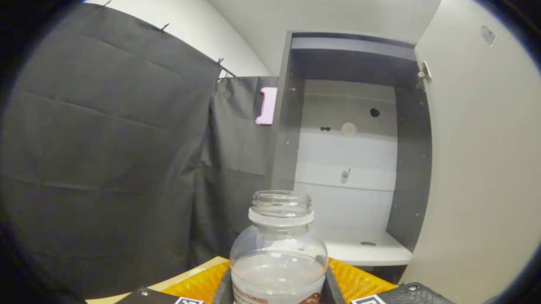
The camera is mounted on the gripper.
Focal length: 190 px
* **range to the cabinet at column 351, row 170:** 351 millimeters
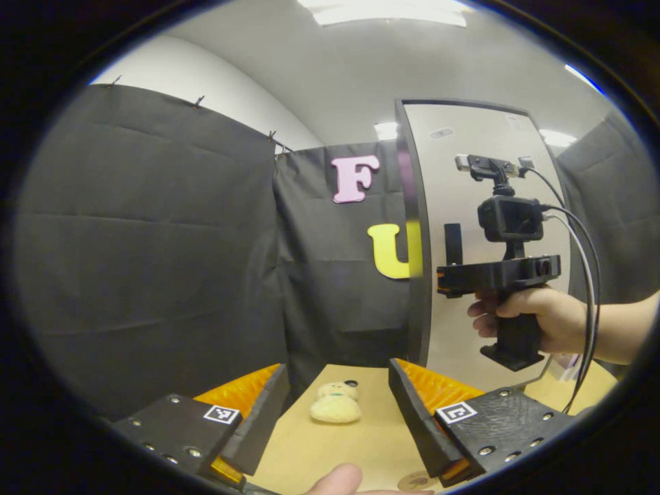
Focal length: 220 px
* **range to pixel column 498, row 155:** 339 millimeters
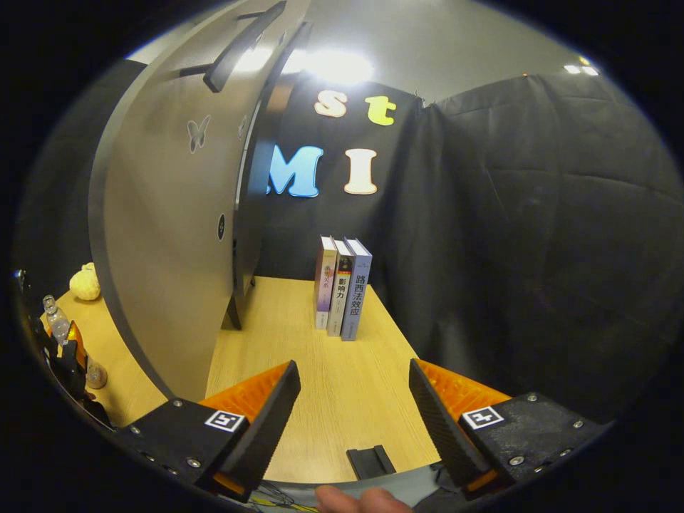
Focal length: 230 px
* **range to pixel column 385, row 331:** 603 millimeters
